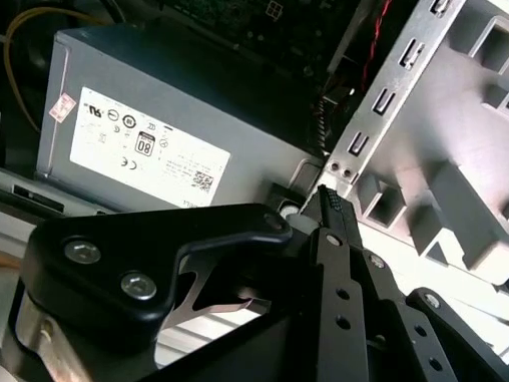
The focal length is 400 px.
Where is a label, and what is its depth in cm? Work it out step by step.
Position in the image: (119, 142)
Edges: (76, 123), (218, 184)
Apparent span = √((218 − 76)² + (184 − 123)²) = 155 px
True span ≈ 7.7 cm
Distance from the camera = focal length × true span ÷ apparent span = 400 × 7.7 ÷ 155 = 19.9 cm
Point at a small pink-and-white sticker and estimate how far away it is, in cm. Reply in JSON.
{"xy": [64, 105], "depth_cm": 19.6}
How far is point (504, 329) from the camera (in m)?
0.47
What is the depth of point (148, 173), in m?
0.21
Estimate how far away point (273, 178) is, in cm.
21.2
